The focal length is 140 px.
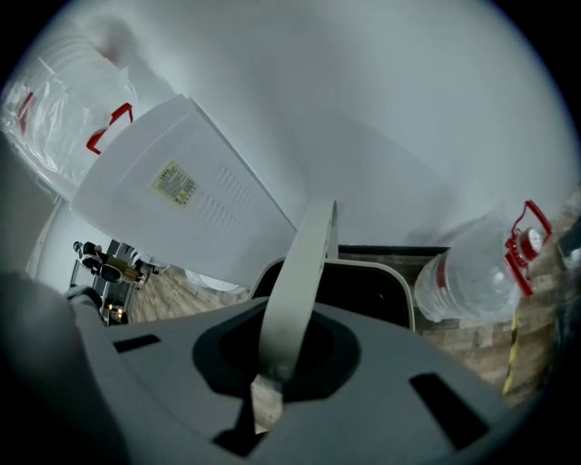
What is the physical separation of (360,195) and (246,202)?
11.36 inches

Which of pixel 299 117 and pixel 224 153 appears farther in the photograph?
pixel 224 153

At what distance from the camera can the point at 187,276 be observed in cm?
56.3

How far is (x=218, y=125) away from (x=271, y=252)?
14.62 inches

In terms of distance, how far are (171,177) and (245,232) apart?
0.203m

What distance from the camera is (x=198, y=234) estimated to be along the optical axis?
229 mm

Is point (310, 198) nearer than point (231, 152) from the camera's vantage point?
No

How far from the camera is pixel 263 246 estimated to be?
0.404 meters

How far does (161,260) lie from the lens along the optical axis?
171 mm

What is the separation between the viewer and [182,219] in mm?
201

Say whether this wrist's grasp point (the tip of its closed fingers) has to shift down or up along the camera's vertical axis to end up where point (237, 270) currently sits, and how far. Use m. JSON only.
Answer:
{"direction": "down", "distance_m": 0.041}

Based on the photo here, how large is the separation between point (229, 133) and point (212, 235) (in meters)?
0.217

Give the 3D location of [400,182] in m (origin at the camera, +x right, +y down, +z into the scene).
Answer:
(0.250, -0.109, 0.242)

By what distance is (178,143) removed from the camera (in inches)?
6.83

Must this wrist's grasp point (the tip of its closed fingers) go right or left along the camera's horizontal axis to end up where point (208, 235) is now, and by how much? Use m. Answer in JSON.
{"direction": "left", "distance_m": 0.147}

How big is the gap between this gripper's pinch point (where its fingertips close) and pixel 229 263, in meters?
0.227

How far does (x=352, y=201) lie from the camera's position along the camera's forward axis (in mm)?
345

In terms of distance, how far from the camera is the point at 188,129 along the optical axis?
182mm

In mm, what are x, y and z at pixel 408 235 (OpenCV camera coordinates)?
(444, 15, 409)

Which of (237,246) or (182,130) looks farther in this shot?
(237,246)

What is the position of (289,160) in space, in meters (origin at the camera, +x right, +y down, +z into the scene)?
(0.004, -0.155, 0.279)

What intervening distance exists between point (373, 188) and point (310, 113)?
0.215 meters

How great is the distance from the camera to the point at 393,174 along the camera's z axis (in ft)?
0.768

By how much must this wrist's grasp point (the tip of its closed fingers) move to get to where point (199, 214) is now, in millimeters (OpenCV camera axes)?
(-156, -84, 121)

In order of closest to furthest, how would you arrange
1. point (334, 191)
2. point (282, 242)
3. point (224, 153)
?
point (224, 153) < point (334, 191) < point (282, 242)

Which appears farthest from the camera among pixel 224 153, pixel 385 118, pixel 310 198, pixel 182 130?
pixel 310 198

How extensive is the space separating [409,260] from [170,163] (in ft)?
2.889
